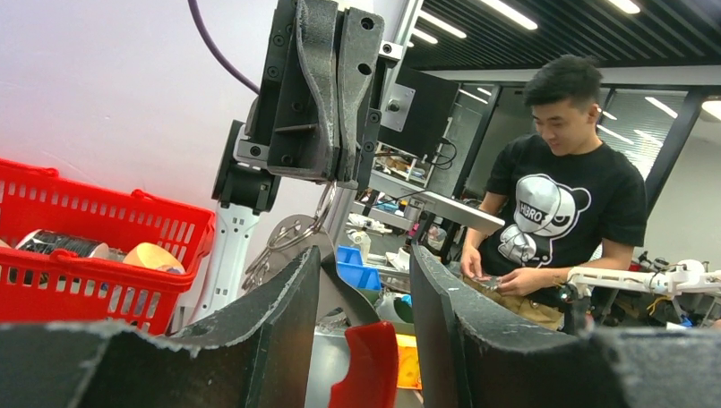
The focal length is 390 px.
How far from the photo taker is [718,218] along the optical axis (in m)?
3.653

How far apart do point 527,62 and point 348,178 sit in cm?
539.6

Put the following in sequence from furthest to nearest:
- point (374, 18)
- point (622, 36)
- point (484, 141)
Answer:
point (484, 141) → point (622, 36) → point (374, 18)

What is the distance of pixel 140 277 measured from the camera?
1.620 ft

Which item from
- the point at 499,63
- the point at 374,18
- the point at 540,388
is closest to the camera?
the point at 540,388

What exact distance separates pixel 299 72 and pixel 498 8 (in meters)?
4.200

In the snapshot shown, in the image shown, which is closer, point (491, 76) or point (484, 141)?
point (491, 76)

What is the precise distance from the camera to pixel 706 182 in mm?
3764

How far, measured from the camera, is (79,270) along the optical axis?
0.473 metres

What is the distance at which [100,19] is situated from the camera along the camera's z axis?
0.673m

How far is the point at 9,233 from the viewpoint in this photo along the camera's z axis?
0.706m

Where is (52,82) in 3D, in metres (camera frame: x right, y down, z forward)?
(-0.538, -0.212, 0.680)

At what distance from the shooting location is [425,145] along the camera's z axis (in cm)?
102.0

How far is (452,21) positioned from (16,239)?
4.679 meters

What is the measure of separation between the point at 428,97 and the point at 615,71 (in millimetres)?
4025

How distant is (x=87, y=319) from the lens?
19.89 inches

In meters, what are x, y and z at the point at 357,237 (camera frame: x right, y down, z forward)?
(-0.010, 0.127, 1.464)

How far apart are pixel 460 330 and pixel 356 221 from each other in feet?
5.287

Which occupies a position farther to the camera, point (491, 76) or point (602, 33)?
point (491, 76)

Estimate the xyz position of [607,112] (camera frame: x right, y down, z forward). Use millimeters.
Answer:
(2841, -1057, 4349)

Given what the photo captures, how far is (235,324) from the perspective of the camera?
7.6 centimetres

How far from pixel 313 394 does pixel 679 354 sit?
31.50 inches

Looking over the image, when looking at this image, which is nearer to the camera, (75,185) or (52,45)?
(52,45)
